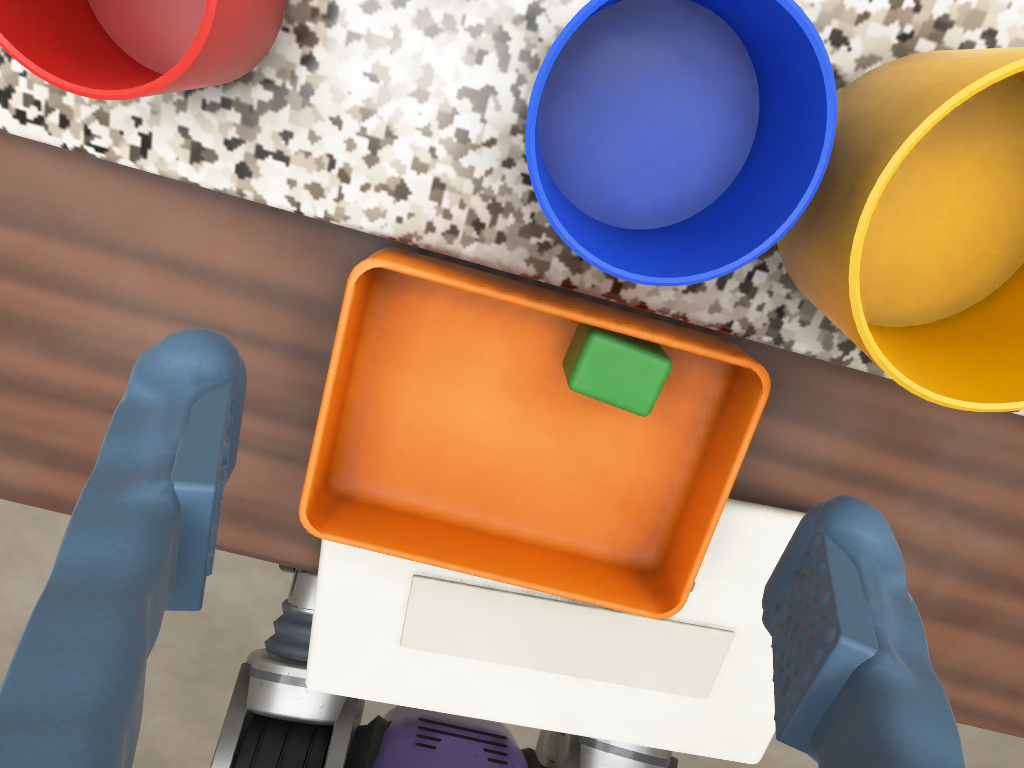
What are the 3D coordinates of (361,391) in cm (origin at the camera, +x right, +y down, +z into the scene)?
(-5.6, 0.3, 26.9)

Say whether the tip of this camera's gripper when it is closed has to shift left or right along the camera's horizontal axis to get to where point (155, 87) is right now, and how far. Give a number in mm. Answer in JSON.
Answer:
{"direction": "left", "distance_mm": 86}

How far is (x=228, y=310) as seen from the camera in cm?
26.8

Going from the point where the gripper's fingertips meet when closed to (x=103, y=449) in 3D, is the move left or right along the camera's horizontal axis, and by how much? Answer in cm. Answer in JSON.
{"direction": "left", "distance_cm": 5.5}

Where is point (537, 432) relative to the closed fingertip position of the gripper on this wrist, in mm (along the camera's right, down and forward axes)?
(8, 1, 139)

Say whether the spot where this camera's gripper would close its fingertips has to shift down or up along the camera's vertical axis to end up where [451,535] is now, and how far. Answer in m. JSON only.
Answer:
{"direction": "down", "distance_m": 0.039}

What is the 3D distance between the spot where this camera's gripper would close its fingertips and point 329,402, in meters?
0.120

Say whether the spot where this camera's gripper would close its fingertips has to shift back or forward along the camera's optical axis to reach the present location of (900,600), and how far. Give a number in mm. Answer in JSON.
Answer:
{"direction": "back", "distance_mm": 20}

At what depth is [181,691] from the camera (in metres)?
1.371

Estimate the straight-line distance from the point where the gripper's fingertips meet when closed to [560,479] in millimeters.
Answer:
147

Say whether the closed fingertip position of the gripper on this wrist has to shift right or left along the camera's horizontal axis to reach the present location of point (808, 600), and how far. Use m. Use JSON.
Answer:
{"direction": "right", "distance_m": 0.046}

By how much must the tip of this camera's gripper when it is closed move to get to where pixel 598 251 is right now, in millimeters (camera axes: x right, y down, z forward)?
(21, -52, 55)

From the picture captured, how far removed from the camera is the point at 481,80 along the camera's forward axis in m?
0.221

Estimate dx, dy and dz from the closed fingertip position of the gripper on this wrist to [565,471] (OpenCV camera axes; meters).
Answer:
(0.019, 0.016, 0.144)

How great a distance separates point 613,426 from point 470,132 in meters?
0.117

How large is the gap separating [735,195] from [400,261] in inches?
4.05

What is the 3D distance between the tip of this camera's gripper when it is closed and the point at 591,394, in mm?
106

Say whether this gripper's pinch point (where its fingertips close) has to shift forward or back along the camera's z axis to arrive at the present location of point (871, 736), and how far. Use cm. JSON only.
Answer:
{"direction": "back", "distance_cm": 4.3}

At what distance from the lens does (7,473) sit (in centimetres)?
30.0

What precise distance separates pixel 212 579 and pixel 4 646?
0.444 metres
